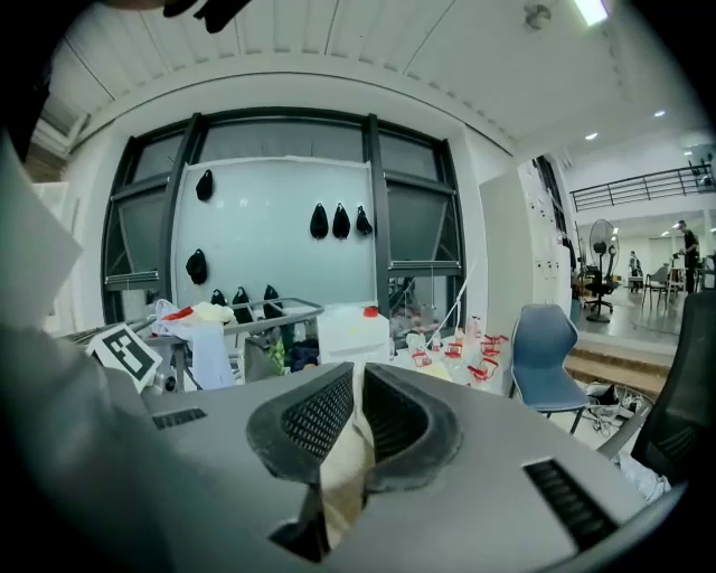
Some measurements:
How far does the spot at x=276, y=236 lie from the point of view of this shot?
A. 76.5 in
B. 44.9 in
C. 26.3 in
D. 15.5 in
B. 44.9 in
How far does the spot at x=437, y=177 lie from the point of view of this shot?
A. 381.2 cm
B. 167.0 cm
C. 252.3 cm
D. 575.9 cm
B. 167.0 cm
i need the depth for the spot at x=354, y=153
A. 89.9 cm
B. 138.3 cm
B. 138.3 cm
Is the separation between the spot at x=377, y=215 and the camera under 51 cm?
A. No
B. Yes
A. No
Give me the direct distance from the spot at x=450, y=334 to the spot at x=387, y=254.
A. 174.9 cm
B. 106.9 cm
B. 106.9 cm
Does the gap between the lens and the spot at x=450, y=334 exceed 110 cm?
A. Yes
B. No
A. Yes
